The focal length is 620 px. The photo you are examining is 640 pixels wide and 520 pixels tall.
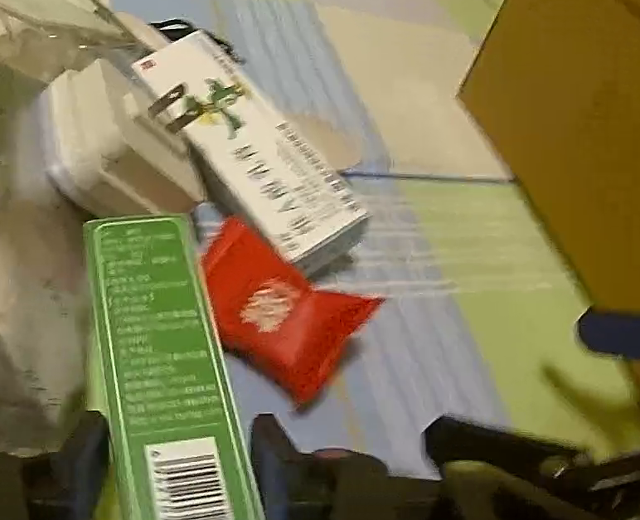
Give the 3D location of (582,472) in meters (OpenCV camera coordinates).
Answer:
(0.066, 0.049, 0.134)

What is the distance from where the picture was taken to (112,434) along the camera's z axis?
0.12m

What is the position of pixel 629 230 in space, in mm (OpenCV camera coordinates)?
(163, -16, 293)

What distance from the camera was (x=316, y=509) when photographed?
0.10 metres

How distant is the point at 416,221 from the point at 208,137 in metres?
0.12

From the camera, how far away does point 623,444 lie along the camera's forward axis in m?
0.27

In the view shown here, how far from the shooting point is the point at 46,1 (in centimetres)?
26.9

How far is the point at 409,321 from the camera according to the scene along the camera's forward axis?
0.872 ft

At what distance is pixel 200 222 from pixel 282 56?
0.509 ft

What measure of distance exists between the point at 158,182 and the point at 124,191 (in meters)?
0.01

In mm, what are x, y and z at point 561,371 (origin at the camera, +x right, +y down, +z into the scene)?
(120, 52, 282)

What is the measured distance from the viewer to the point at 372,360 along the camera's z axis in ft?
0.81

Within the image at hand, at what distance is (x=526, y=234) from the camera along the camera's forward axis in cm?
34.1

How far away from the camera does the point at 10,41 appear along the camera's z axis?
0.24 meters

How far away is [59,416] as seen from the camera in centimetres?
16.0

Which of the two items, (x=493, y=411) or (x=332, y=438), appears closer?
(x=332, y=438)

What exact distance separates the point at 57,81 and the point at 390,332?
0.17 metres

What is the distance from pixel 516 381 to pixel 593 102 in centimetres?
15.3

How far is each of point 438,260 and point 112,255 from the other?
18.2 centimetres

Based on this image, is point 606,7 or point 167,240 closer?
point 167,240

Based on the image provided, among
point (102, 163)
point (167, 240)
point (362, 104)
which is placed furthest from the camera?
point (362, 104)

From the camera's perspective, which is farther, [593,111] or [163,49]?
[593,111]

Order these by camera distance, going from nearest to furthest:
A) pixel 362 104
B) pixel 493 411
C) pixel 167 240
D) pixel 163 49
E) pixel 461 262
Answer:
1. pixel 167 240
2. pixel 493 411
3. pixel 163 49
4. pixel 461 262
5. pixel 362 104
